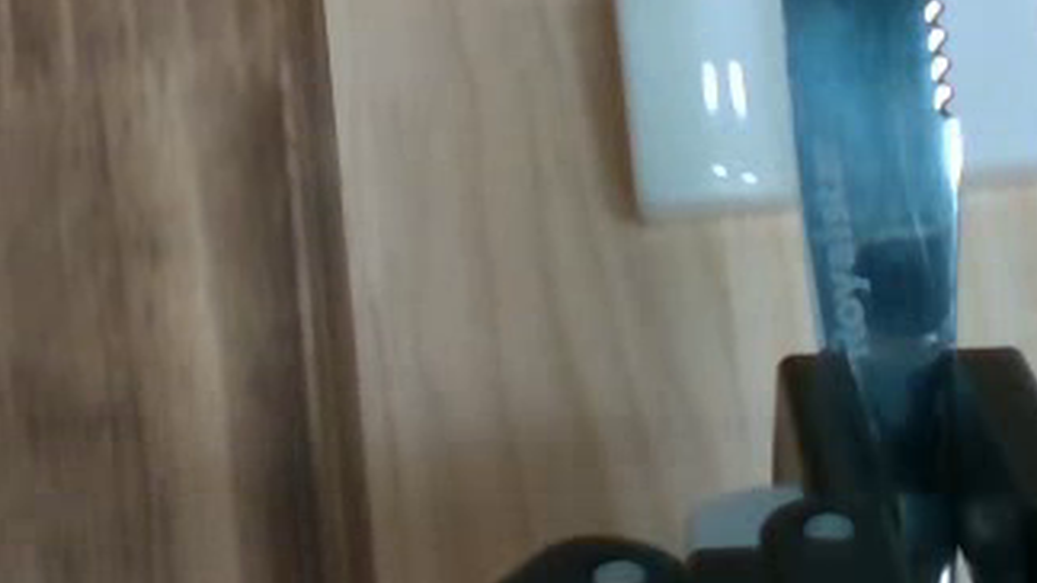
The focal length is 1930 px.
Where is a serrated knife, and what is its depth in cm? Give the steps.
Pixel: (852, 49)
Edge pixels: (790, 53), (946, 38)
Apparent size = √((946 − 790)² + (53 − 38)²) = 157 px
Physical size ≈ 1.6 cm
Distance = focal length × physical size / apparent size = 1930 × 1.6 / 157 = 19.7 cm
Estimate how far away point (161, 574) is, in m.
0.23
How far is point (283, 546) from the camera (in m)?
0.23
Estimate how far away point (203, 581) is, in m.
0.23
